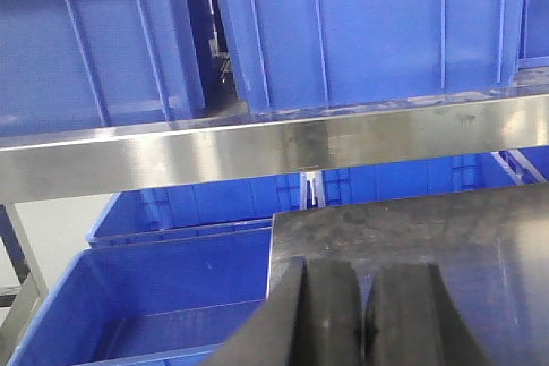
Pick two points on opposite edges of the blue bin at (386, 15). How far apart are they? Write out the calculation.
Actual span ≈ 32.7 cm
Edge pixels: (225, 29), (522, 4)
Span in pixels = √((522 - 225)² + (29 - 4)²) = 298 px
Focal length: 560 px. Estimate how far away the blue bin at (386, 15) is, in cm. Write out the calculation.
Distance = focal length × actual span / span in pixels = 560 × 32.7 / 298 = 61.4 cm
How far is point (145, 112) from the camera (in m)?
0.607
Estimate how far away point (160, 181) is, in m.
0.587
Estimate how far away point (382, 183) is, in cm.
125.6
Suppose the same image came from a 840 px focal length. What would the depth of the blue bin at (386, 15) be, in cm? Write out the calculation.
Distance = focal length × actual span / span in pixels = 840 × 32.7 / 298 = 92.2 cm
